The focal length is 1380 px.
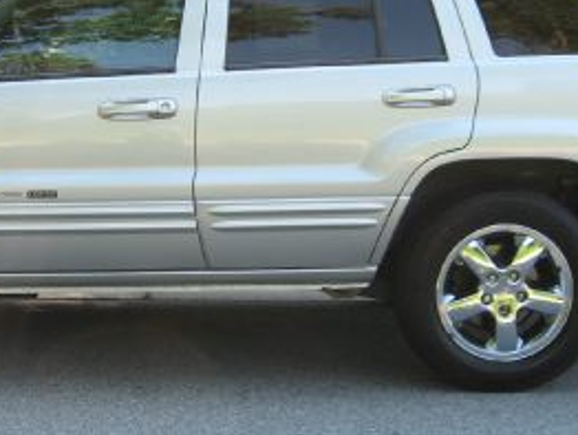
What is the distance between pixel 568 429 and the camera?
5.33 meters

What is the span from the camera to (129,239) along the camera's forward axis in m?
5.50

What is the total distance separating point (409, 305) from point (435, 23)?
1.15 m

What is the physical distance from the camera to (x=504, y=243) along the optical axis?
18.6 feet

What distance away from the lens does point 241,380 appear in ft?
19.2

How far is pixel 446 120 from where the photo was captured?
18.2 ft

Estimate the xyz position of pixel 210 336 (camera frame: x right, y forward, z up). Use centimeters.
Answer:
(-37, 658, -56)

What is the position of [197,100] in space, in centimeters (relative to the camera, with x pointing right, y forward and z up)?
(-36, 545, 46)

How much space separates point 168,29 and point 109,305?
200 cm

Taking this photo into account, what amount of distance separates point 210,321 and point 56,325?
77cm

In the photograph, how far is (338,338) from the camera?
21.7 ft

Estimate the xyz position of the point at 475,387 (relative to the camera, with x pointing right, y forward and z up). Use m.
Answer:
(0.75, 5.73, -0.68)

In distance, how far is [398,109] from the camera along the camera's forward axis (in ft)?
18.2

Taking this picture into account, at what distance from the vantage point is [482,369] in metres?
5.68

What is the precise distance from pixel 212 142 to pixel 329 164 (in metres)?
0.47

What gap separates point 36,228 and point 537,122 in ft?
6.69

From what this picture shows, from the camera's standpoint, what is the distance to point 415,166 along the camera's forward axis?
555cm

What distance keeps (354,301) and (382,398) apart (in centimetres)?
169
